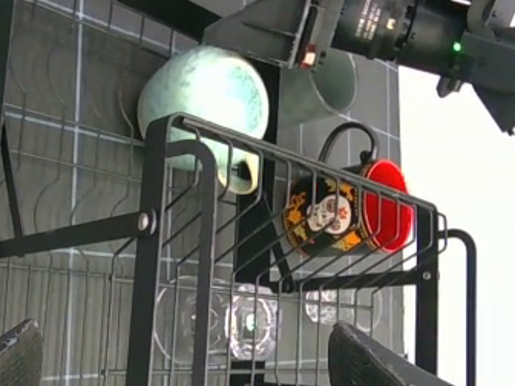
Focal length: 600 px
The arm's lateral step to align the jaws with the rack @ (177, 302) is 15 mm to the left.
Along the tool axis, the rack @ (177, 302) sits beyond the tool tip by 263 mm.
